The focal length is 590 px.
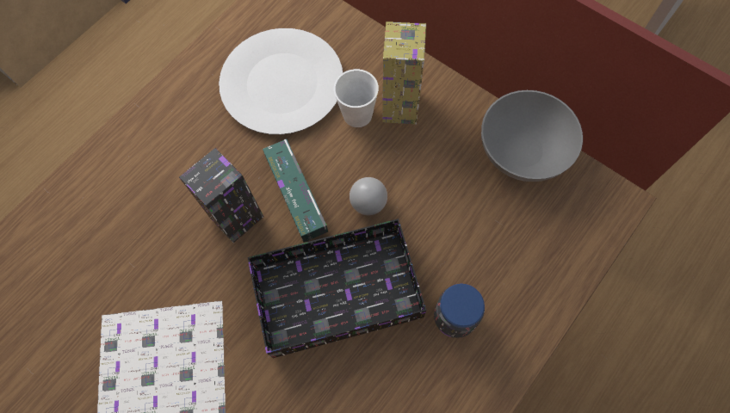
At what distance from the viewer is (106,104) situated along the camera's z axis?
7.006ft

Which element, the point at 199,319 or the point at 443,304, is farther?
the point at 199,319

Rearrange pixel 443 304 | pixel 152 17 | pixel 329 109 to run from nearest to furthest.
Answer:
pixel 443 304 < pixel 329 109 < pixel 152 17

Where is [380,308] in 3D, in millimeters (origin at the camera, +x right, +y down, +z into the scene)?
(26, 176, 1023)

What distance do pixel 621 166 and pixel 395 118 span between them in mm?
599

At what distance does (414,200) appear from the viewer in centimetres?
109.8

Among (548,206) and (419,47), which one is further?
(548,206)

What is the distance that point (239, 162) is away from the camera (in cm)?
113.5

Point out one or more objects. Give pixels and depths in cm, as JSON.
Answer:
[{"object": "box", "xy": [295, 191], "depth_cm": 107.1}, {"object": "cup", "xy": [356, 94], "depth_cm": 115.1}, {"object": "bin", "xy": [335, 288], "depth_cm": 103.7}, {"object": "ball", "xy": [368, 196], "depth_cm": 103.2}]

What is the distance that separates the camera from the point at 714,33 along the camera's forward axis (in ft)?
7.181

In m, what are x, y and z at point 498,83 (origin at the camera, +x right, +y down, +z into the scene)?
(0.326, -0.303, 1.449)

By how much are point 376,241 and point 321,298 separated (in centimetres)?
14.3

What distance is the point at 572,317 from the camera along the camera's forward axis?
1.013 meters

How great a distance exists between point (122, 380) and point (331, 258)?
40.5 centimetres

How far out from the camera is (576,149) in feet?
3.509

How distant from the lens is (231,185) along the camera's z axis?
91.6 cm

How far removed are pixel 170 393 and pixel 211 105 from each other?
551 mm

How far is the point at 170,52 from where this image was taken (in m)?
2.212
